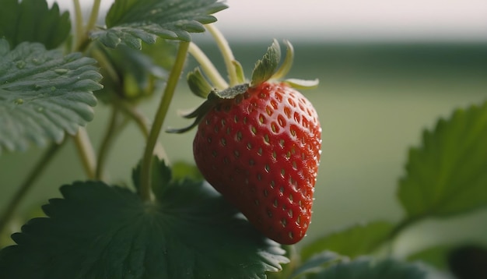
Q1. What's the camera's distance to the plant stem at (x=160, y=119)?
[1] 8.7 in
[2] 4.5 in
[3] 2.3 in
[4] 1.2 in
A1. 1

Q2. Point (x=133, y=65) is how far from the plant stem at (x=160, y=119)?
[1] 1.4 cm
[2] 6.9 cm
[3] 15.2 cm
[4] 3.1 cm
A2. 2

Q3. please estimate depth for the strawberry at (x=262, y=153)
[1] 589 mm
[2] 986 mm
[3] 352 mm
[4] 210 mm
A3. 4

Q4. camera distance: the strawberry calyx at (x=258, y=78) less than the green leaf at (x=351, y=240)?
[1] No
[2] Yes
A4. 2

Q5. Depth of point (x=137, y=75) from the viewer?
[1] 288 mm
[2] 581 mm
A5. 1

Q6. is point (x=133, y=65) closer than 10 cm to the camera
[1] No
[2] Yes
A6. 1

